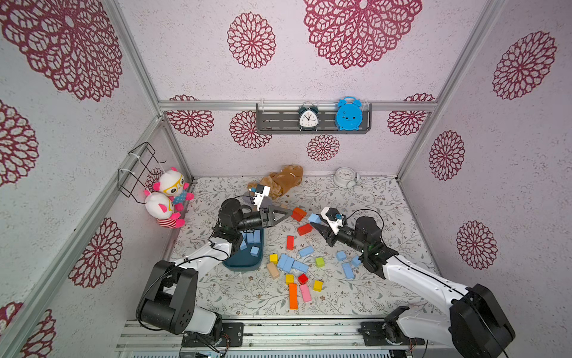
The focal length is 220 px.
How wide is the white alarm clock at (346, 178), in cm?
14.0
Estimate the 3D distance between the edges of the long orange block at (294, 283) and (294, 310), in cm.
9.3
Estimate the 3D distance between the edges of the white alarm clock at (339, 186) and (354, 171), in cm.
12.3
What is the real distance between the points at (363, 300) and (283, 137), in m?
0.80
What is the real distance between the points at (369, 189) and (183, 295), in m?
1.02
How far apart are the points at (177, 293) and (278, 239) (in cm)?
58.8
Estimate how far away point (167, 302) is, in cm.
44.8
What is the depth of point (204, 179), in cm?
123.6
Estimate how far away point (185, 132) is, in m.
1.06
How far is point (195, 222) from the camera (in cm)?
105.5
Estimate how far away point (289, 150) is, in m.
1.15
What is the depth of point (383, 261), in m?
0.60
